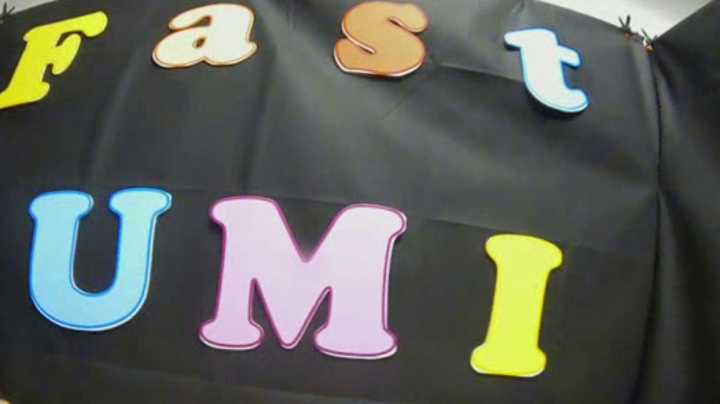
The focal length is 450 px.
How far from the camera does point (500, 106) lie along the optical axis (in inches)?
36.07

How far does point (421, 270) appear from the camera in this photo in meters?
0.797

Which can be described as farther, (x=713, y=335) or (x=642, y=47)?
(x=642, y=47)

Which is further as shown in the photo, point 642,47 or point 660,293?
point 642,47

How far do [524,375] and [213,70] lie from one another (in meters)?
0.946

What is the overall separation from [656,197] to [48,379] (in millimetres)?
1396

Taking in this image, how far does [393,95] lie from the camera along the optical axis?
0.905 metres

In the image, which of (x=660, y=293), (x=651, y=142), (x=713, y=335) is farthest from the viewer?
(x=651, y=142)

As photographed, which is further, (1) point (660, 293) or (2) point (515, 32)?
(2) point (515, 32)

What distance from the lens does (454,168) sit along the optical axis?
86.3cm

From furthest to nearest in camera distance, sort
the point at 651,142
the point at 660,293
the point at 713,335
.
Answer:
1. the point at 651,142
2. the point at 660,293
3. the point at 713,335

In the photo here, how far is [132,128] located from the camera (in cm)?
85.6

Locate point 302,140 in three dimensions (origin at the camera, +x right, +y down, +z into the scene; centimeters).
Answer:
(-10.6, -13.8, 85.8)

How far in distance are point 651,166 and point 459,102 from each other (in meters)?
0.485

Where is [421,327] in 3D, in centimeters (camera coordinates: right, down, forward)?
(11.0, 25.2, 76.3)

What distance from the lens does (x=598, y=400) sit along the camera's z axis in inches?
29.14

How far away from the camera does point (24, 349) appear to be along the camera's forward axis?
0.703 m

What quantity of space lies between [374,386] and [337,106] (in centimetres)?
61.5

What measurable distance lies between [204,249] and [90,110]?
0.485 m

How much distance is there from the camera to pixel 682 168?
33.74 inches

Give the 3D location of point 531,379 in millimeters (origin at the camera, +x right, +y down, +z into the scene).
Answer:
(332, 366, 745)

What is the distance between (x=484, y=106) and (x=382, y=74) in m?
0.219

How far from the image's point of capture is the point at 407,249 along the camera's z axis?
0.807 meters
